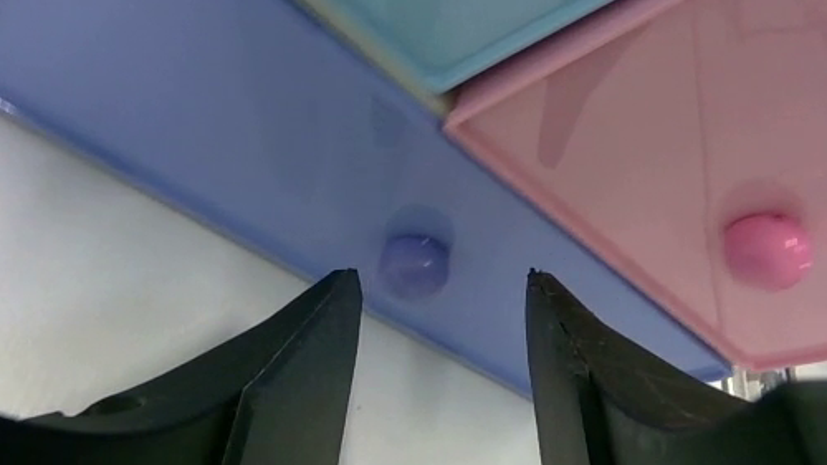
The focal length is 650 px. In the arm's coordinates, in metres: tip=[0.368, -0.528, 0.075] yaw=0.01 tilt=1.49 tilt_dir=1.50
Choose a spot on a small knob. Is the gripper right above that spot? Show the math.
Small knob: pixel (415, 263)
Spot straight below the gripper: (299, 352)
Gap right in the image ≈ 0.008 m
Gap up in the image ≈ 0.016 m
Image right, in the arm's axes = (cos(yaw), sin(yaw)) = (cos(0.01), sin(0.01)) = (1.000, 0.010)
Image up, in the arm's axes = (-sin(yaw), cos(yaw)) = (-0.010, 1.000)
Move = gap right × image right + gap up × image up = 0.008 × (1.000, 0.010) + 0.016 × (-0.010, 1.000) = (0.008, 0.016) m
New position = tip + move = (0.368, -0.528) + (0.008, 0.016) = (0.376, -0.512) m
Length of the move = √(0.008² + 0.016²) = 0.018 m
Lined up (within 0.02 m)? 0.018 < 0.02, so yes
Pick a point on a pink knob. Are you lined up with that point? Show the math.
Pink knob: pixel (766, 247)
Spot straight below the gripper: (299, 352)
Gap right in the image ≈ 0.046 m
Gap up in the image ≈ 0.005 m
Image right, in the arm's axes = (cos(yaw), sin(yaw)) = (cos(0.01), sin(0.01)) = (1.000, 0.010)
Image up, in the arm's axes = (-sin(yaw), cos(yaw)) = (-0.010, 1.000)
Move = gap right × image right + gap up × image up = 0.046 × (1.000, 0.010) + 0.005 × (-0.010, 1.000) = (0.046, 0.005) m
New position = tip + move = (0.368, -0.528) + (0.046, 0.005) = (0.414, -0.523) m
Length of the move = √(0.046² + 0.005²) = 0.046 m
Lined up (within 0.02 m)? 0.046 ≥ 0.02, so no
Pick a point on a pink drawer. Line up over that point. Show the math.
Pink drawer: pixel (708, 156)
Spot straight below the gripper: (299, 352)
Gap right in the image ≈ 0.019 m
Gap up in the image ≈ 0.014 m
Image right, in the arm's axes = (cos(yaw), sin(yaw)) = (cos(0.01), sin(0.01)) = (1.000, 0.010)
Image up, in the arm's axes = (-sin(yaw), cos(yaw)) = (-0.010, 1.000)
Move = gap right × image right + gap up × image up = 0.019 × (1.000, 0.010) + 0.014 × (-0.010, 1.000) = (0.019, 0.014) m
New position = tip + move = (0.368, -0.528) + (0.019, 0.014) = (0.387, -0.514) m
Length of the move = √(0.019² + 0.014²) = 0.024 m
Lined up before moving (within 0.02 m)? 0.024 ≥ 0.02, so no
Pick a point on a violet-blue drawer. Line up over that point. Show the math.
Violet-blue drawer: pixel (179, 90)
Spot straight below the gripper: (299, 352)
Gap right in the image ≈ -0.063 m
Gap up in the image ≈ 0.027 m
Image right, in the arm's axes = (cos(yaw), sin(yaw)) = (cos(0.01), sin(0.01)) = (1.000, 0.010)
Image up, in the arm's axes = (-sin(yaw), cos(yaw)) = (-0.010, 1.000)
Move = gap right × image right + gap up × image up = -0.063 × (1.000, 0.010) + 0.027 × (-0.010, 1.000) = (-0.063, 0.026) m
New position = tip + move = (0.368, -0.528) + (-0.063, 0.026) = (0.305, -0.502) m
Length of the move = √((-0.063)² + 0.026²) = 0.068 m
Lined up before moving (within 0.02 m)? 0.068 ≥ 0.02, so no
